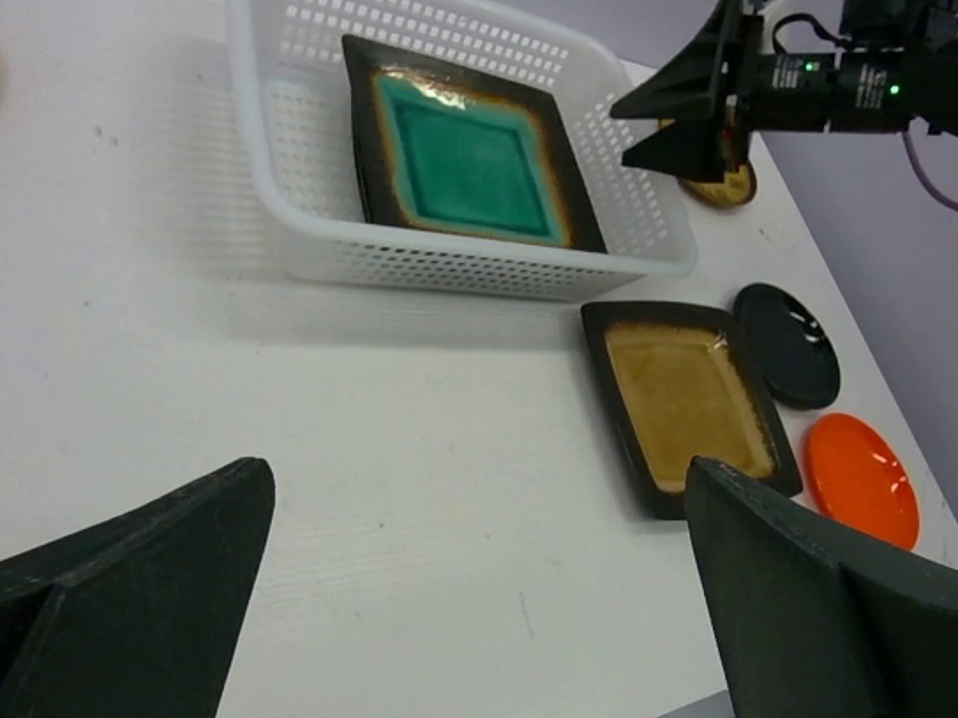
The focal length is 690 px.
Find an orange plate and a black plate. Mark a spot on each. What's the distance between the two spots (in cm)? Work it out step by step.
Orange plate: pixel (861, 477), depth ≈ 67.7 cm
Black plate: pixel (787, 343), depth ≈ 71.0 cm
Gap in the image plane ≈ 14.8 cm
Depth gap = 71.0 − 67.7 = 3.3 cm
Distance = √(gap in the image plane² + depth gap²) = √(14.8² + 3.3²) = 15.2 cm
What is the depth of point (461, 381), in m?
0.510
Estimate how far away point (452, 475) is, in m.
0.474
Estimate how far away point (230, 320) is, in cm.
44.7
